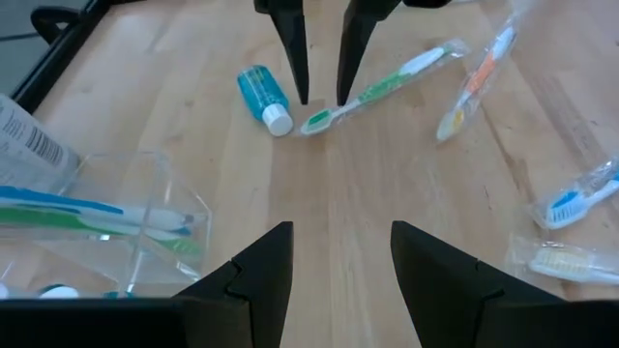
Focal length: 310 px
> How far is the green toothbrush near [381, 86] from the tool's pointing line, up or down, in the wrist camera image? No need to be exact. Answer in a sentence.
In the wrist camera image, the vertical offset of the green toothbrush near [381, 86] from the gripper's pointing line is 3 centimetres up.
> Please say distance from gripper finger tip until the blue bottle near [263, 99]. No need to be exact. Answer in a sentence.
From the end effector fingertips to the blue bottle near [263, 99] it is 21 centimetres.
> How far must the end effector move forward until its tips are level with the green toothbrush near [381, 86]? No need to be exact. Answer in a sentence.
In the gripper's forward direction, the gap from the tips to the green toothbrush near [381, 86] measures 21 centimetres.
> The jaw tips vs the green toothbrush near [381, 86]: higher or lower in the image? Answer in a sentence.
The jaw tips are lower in the image.
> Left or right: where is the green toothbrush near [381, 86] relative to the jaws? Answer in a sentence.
With respect to the fingers, the green toothbrush near [381, 86] is located on the right.
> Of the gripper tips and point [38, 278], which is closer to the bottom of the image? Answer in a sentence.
Point [38, 278] is closer to the bottom edge than the gripper tips.
